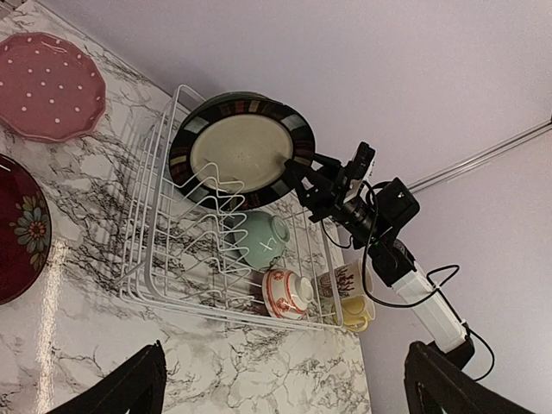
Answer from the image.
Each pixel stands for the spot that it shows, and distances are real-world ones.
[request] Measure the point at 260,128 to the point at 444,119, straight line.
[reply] ~59.4 centimetres
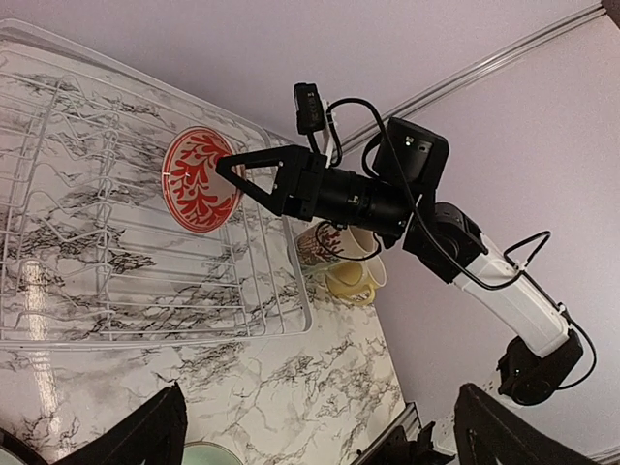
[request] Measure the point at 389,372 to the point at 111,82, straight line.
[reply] ~81.6 centimetres
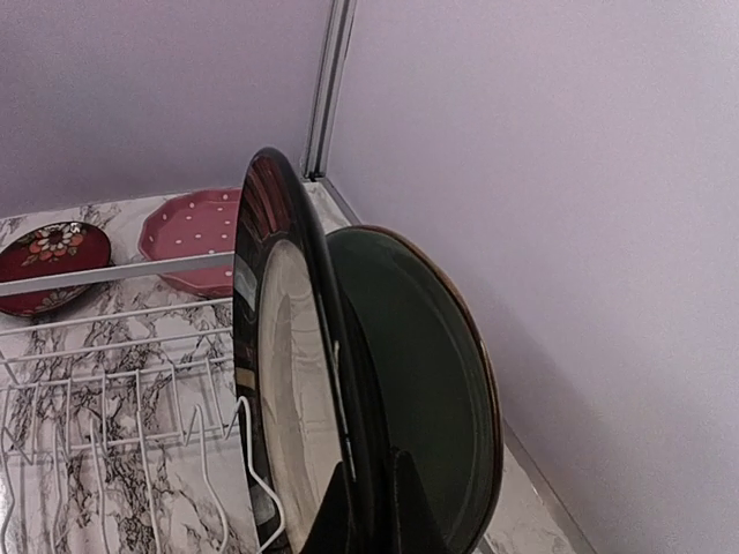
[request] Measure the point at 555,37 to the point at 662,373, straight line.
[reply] ~25.4 centimetres
